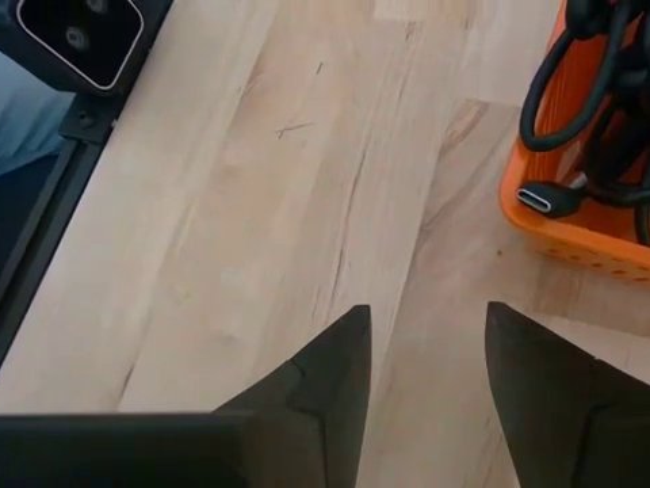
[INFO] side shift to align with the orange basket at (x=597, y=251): 39 mm right
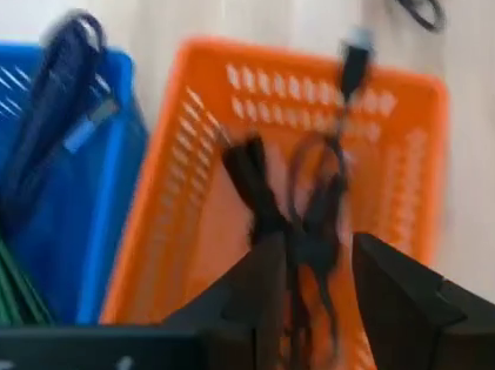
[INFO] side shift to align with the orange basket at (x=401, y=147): 44 mm right
